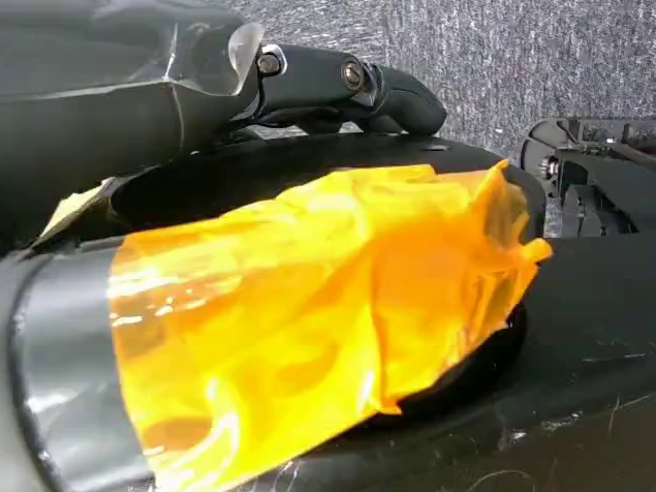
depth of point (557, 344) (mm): 103
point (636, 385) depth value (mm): 98
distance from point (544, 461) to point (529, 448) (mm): 7
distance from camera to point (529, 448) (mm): 90
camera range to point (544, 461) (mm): 93
